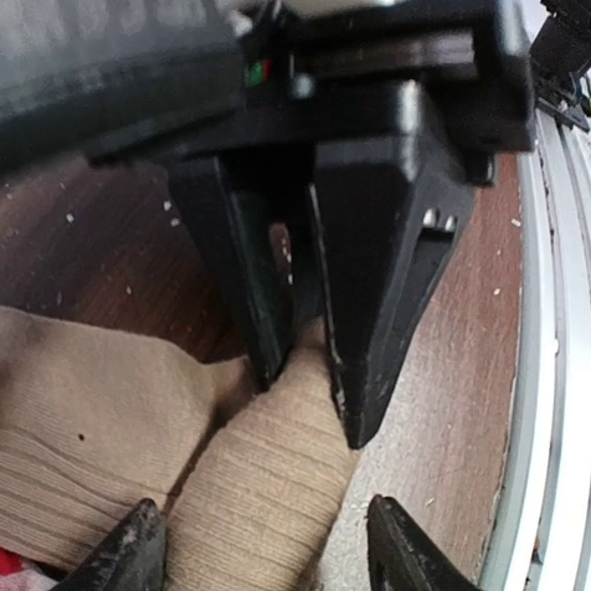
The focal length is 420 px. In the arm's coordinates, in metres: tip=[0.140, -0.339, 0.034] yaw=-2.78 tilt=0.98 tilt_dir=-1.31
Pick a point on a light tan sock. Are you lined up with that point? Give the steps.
Light tan sock: pixel (255, 513)
Going straight down, the gripper lands at: (265, 518)
Error right in the picture: about -0.004 m
Error up in the picture: about 0.001 m
Picture right, in the arm's axes = (cos(yaw), sin(yaw)) = (cos(-2.78), sin(-2.78)) = (-0.935, -0.354)
Picture up, in the arm's axes = (-sin(yaw), cos(yaw)) = (0.354, -0.935)
Move = error right * picture right + error up * picture up = -0.004 * (-0.935, -0.354) + 0.001 * (0.354, -0.935) = (0.004, 0.000) m
Goal = tip + move = (0.140, -0.339) + (0.004, 0.000) = (0.144, -0.339) m
Length of the move = sqrt(0.004^2 + 0.000^2) = 0.004 m
Lined up (within 0.02 m)? 0.004 < 0.02, so yes
